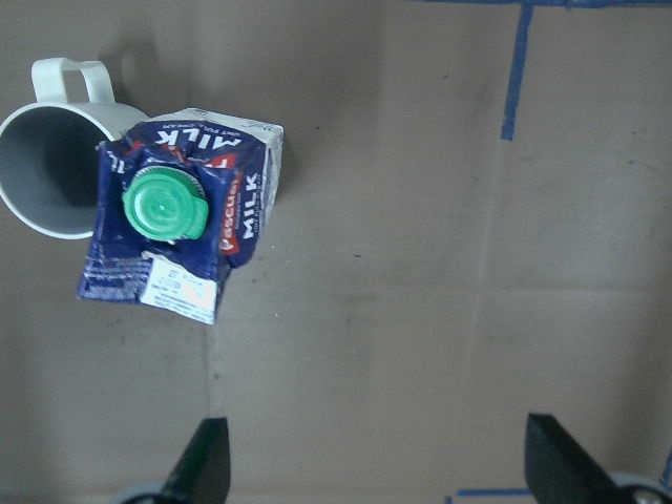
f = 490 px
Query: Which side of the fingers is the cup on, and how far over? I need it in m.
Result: 0.204 m to the left
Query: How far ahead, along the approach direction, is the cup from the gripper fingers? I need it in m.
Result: 0.172 m
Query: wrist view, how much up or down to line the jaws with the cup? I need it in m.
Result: 0.116 m up
